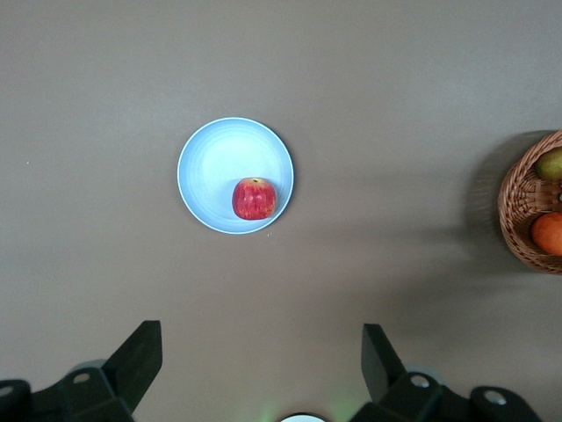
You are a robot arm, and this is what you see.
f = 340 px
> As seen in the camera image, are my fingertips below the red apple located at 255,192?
Yes.
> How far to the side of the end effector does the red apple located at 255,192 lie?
1.4 inches left.
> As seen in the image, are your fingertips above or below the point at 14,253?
Below.
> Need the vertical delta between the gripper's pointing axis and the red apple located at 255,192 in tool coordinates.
2.5 inches up.
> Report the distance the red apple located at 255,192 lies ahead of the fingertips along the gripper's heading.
15.2 inches.
